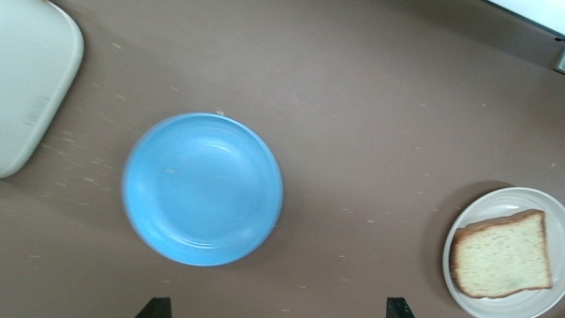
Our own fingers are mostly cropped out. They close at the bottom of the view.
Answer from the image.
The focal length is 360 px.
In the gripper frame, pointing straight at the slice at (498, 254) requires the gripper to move down.
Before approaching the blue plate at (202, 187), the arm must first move 12.3 centimeters left and 0.8 centimeters up.
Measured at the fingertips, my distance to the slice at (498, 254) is 44.8 centimeters.
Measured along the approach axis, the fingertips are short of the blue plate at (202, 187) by 31.8 centimeters.
